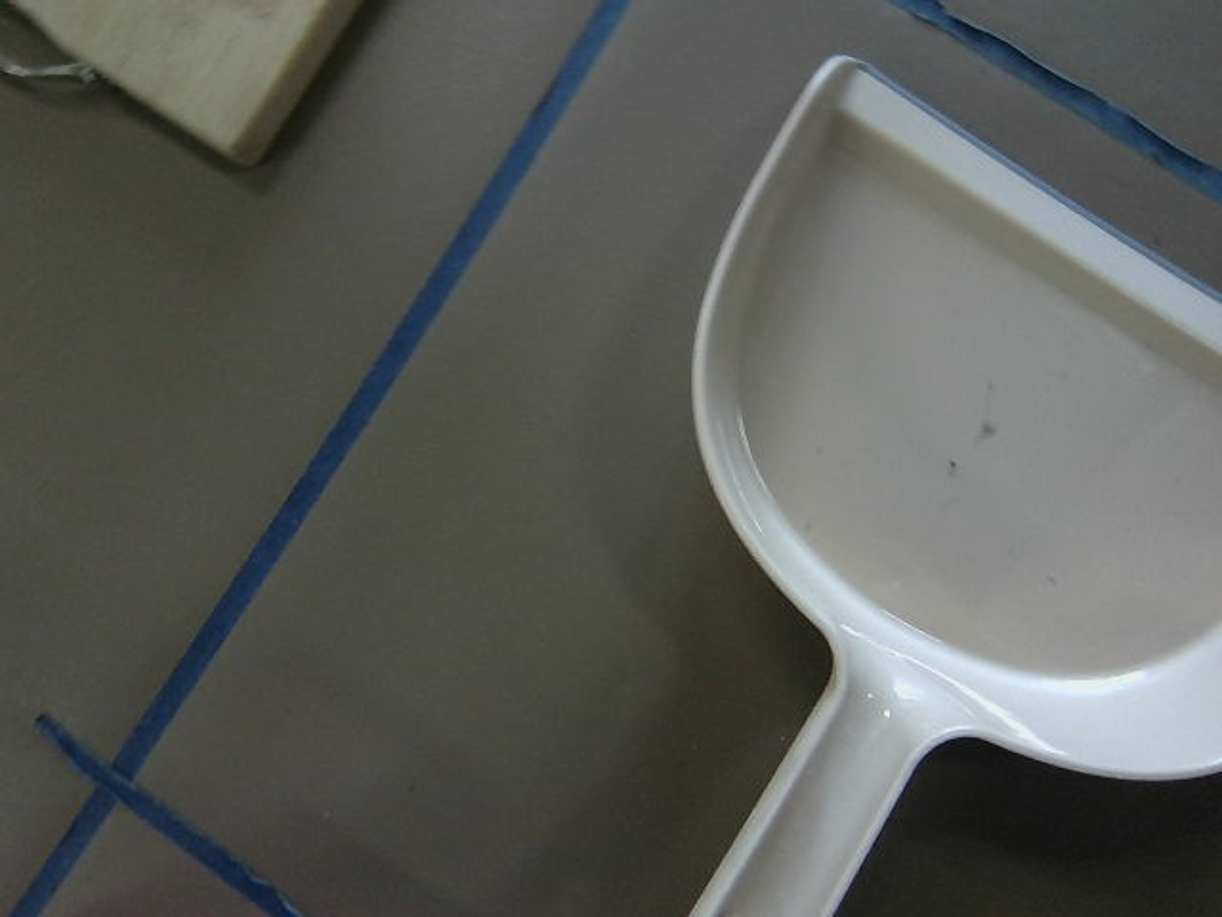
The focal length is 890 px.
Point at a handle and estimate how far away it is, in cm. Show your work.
Pixel: (791, 864)
Opposite edges: (774, 779), (871, 840)
Span in pixels = √((871 - 774)² + (840 - 779)²) = 115 px
Real span ≈ 3.1 cm
Depth = focal length × real span / span in pixels = 890 × 3.1 / 115 = 24.0 cm
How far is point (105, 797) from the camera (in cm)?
32.7
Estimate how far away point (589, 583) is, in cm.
31.6
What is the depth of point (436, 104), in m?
0.324
